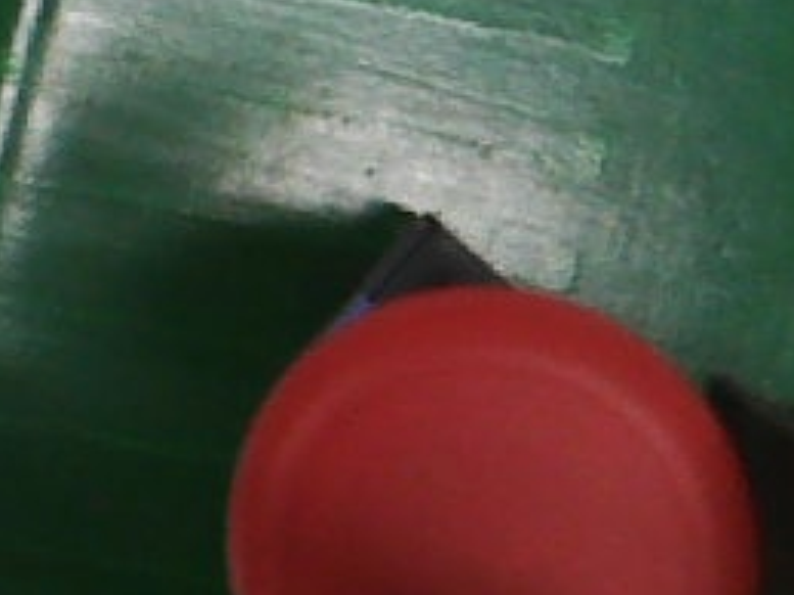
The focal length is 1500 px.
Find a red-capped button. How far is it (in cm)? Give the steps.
Pixel: (498, 568)
Edge pixels: (231, 552), (755, 552)
Size in pixels = 755 − 231 = 524 px
Actual size ≈ 3.7 cm
Distance = focal length × actual size ÷ size in pixels = 1500 × 3.7 ÷ 524 = 10.6 cm
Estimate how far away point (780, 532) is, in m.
0.106
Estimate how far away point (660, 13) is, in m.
0.186
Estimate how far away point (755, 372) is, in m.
0.188
